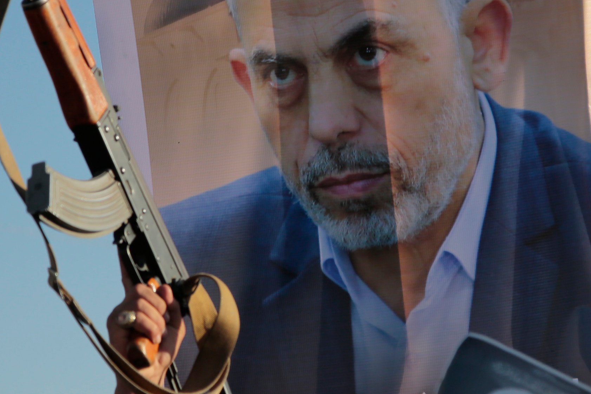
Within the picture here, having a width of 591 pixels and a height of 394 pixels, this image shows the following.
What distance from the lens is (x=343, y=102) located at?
5270 mm

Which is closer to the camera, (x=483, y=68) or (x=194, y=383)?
(x=194, y=383)

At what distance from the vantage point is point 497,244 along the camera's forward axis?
5197mm

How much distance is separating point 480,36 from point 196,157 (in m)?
1.37

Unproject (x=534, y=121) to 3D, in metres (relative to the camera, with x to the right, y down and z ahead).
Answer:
(1.05, -0.33, 5.21)

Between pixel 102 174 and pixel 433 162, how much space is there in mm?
2270

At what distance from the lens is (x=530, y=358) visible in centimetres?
372

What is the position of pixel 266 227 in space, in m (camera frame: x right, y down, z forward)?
(-0.13, 0.13, 5.32)

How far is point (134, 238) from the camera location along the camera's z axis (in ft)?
11.3

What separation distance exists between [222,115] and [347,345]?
1164 millimetres

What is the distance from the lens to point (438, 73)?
526cm

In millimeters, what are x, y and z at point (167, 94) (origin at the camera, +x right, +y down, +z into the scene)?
(-569, -460, 5390)

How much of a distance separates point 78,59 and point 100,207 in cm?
41

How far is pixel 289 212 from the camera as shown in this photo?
532cm

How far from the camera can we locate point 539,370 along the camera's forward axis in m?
3.22

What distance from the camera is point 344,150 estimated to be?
5.27m

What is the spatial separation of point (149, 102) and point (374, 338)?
1452 mm

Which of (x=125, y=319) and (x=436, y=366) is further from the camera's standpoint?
(x=436, y=366)

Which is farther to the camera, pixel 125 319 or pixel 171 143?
pixel 171 143

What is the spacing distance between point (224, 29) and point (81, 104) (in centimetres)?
226

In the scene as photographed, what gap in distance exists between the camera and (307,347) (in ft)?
17.0
